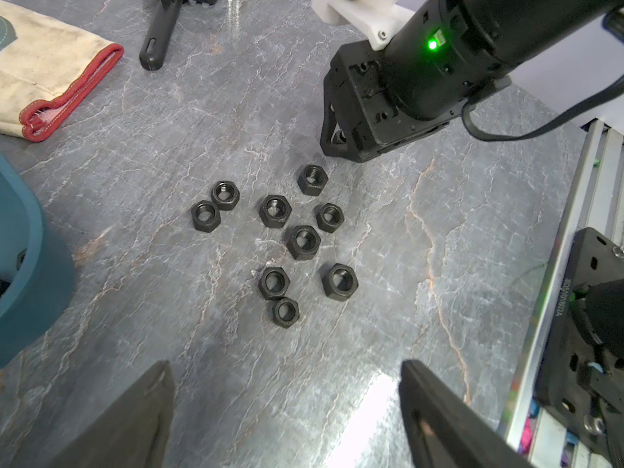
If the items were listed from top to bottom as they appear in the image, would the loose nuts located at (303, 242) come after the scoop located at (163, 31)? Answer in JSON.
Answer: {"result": "yes"}
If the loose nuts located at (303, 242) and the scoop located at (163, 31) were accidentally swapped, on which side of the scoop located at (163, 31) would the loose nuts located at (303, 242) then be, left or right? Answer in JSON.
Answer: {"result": "left"}
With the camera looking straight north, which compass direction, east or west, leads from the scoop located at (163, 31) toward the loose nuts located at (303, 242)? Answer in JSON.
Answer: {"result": "east"}
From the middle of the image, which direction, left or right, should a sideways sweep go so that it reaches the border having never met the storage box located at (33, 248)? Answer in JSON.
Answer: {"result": "right"}
